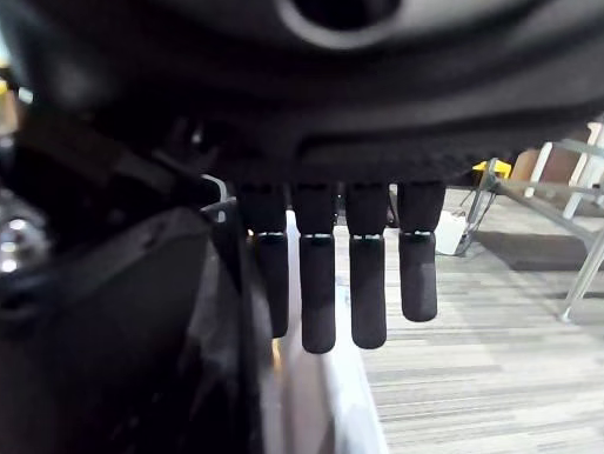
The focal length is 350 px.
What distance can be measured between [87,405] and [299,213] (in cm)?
7.2

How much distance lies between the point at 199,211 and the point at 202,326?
2.7 centimetres

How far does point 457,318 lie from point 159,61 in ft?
3.976

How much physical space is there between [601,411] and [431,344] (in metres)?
0.447

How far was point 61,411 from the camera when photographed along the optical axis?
0.064 metres

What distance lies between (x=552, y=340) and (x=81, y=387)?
1.358 metres

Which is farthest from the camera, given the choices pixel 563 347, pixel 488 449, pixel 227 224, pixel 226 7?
pixel 563 347

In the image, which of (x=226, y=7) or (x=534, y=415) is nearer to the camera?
(x=226, y=7)

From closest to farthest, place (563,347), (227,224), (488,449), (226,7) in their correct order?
(226,7) → (227,224) → (488,449) → (563,347)

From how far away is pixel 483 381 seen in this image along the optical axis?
90.6 cm

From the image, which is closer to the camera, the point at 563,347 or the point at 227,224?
the point at 227,224

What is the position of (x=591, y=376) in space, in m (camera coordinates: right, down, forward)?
(0.830, 0.430, 0.982)

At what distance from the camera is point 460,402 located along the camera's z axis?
84.1cm

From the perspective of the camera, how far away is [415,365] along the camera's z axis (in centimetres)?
91.6

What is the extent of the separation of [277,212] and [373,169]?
51 mm

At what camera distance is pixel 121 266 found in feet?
0.201

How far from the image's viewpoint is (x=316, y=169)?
2.67 inches

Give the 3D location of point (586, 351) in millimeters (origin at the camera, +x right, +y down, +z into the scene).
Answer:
(888, 387, 1073)

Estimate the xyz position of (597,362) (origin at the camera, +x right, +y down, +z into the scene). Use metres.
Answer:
(0.891, 0.409, 1.034)

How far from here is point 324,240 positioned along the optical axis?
0.124 m

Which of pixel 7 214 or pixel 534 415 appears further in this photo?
pixel 534 415

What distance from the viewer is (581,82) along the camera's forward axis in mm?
52

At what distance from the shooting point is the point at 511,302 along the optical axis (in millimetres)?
1221
